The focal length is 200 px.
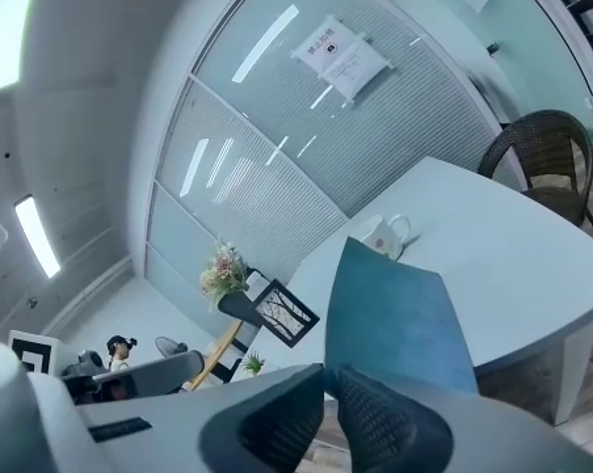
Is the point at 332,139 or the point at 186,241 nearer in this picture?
the point at 332,139

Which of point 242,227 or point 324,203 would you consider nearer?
point 324,203

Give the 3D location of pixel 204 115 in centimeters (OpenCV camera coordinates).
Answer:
(-71.8, -91.7, 139.6)

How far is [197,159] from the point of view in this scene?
158.8 cm

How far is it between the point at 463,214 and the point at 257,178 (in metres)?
1.361

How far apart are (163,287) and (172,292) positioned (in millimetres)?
210

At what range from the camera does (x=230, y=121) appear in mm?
1343

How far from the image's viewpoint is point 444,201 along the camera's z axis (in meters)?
0.387

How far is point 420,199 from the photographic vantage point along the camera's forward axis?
1.659 feet

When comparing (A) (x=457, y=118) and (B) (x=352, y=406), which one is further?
(A) (x=457, y=118)

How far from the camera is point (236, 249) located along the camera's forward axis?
1.868 m

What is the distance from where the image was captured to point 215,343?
1756 mm

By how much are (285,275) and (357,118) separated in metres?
1.359

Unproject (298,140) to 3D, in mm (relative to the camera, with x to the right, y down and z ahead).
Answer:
(-1, -616, 1247)

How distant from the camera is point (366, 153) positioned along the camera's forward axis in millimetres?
1126

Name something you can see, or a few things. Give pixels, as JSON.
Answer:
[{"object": "cover", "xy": [391, 317]}]

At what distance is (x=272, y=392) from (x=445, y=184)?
59.8 centimetres

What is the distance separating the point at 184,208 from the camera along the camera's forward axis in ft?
6.239
